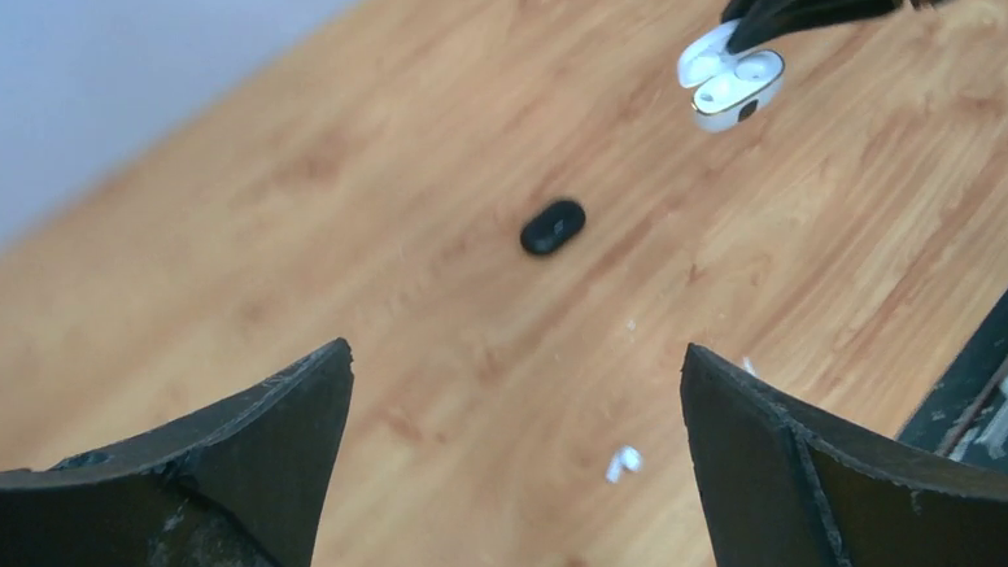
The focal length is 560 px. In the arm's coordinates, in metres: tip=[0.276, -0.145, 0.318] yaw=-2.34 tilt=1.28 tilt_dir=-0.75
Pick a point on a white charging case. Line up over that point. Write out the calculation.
White charging case: pixel (734, 82)
Where the gripper would land: (534, 463)
Error right in the picture ≈ 0.113 m
Error up in the picture ≈ 0.181 m
Picture right, in the arm's axes = (cos(yaw), sin(yaw)) = (cos(-2.34), sin(-2.34)) = (-0.696, -0.718)
Picture up, in the arm's axes = (-sin(yaw), cos(yaw)) = (0.718, -0.696)
Move = error right * picture right + error up * picture up = 0.113 * (-0.696, -0.718) + 0.181 * (0.718, -0.696) = (0.051, -0.207) m
New position = tip + move = (0.276, -0.145) + (0.051, -0.207) = (0.327, -0.352) m
Length of the move = sqrt(0.051^2 + (-0.207)^2) = 0.213 m
Lined up already (within 0.02 m)? 0.213 >= 0.02, so no
